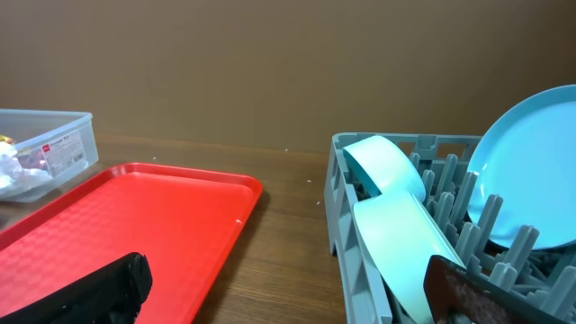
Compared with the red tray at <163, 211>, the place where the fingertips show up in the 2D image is lower.
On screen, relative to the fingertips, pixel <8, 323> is lower.
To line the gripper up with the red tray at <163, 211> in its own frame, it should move 18.6 centimeters left and 18.2 centimeters down.
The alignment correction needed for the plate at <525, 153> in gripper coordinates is 30.2 centimeters right and 7.2 centimeters down.
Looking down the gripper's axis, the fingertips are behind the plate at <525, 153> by 26.8 centimeters.
